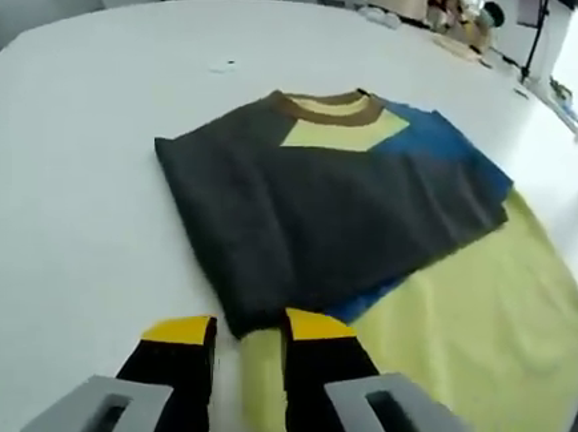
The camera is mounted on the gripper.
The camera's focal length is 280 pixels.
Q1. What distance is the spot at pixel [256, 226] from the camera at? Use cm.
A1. Approximately 15.9 centimeters

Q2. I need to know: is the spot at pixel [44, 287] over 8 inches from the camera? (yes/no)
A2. No

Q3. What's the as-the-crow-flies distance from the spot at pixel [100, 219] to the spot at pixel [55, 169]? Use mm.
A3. Approximately 71 millimeters

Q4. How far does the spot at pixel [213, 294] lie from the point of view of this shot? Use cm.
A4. Approximately 13.4 centimeters

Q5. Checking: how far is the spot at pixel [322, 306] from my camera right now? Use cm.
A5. Approximately 13.7 centimeters

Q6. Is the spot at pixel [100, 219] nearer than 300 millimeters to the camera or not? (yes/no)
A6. Yes

